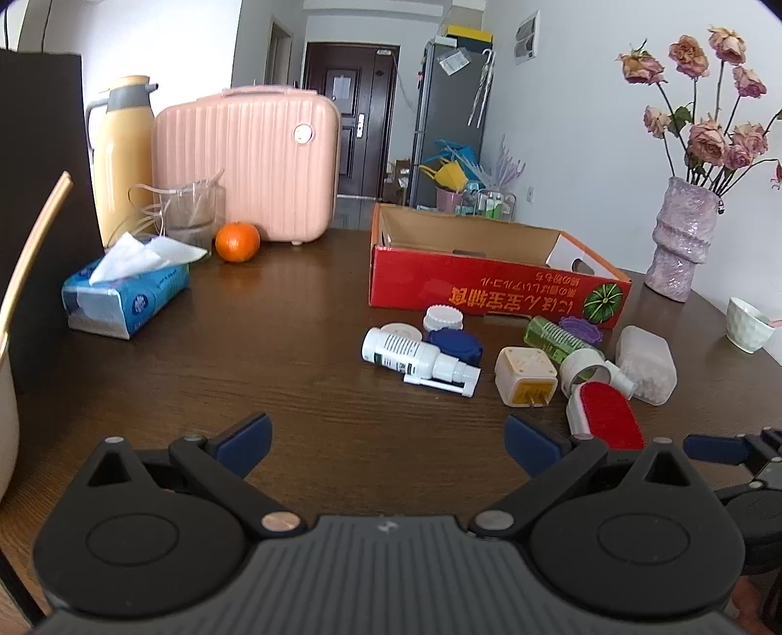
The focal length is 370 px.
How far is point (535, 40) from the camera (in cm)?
153.4
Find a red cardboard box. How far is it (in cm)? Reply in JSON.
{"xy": [476, 265], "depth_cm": 37.1}
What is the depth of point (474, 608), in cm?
3.8
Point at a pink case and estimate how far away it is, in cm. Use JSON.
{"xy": [272, 139], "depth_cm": 45.4}
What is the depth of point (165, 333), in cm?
31.1
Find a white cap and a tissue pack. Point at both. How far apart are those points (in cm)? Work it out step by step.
White cap: pixel (441, 316), depth ≈ 36.5 cm
Tissue pack: pixel (115, 309), depth ≈ 27.4 cm
Offset across the image ≈ 31.0 cm
Depth offset = 36.5 - 27.4 = 9.1 cm
Distance = √(offset across the image² + depth offset²) = √(31.0² + 9.1²) = 32.3 cm
